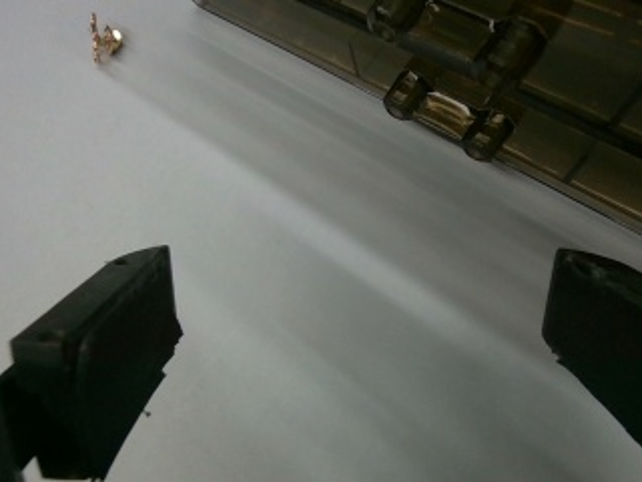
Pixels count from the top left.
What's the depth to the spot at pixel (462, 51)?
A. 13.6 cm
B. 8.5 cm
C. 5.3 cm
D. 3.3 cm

B. 8.5 cm

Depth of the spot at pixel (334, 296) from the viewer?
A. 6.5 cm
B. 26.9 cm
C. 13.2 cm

C. 13.2 cm

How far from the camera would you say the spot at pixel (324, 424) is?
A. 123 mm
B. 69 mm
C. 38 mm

A. 123 mm

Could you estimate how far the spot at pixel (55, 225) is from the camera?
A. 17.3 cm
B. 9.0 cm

A. 17.3 cm

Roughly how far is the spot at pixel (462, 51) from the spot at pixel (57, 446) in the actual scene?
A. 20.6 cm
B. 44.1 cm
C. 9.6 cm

C. 9.6 cm

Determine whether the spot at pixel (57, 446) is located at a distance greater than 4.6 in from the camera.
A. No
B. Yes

A. No

